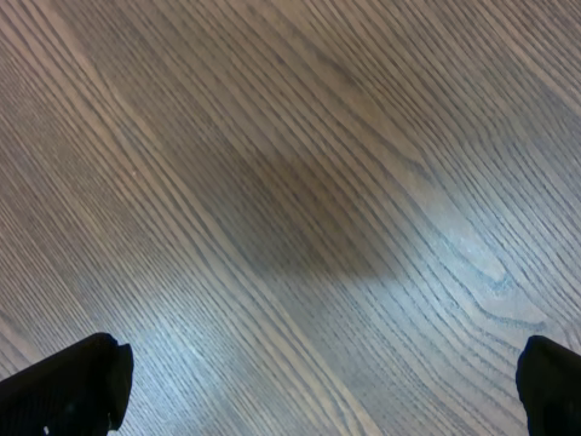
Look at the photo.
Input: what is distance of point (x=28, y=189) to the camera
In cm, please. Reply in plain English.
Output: I'd say 27.6 centimetres.
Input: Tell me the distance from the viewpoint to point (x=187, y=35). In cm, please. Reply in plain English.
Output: 25.0 centimetres.
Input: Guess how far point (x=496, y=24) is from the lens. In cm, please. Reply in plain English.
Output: About 22.0 centimetres.
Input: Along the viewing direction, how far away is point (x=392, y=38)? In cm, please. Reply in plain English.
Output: Close to 23.0 centimetres.
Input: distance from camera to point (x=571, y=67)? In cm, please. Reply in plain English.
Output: 21.5 centimetres.
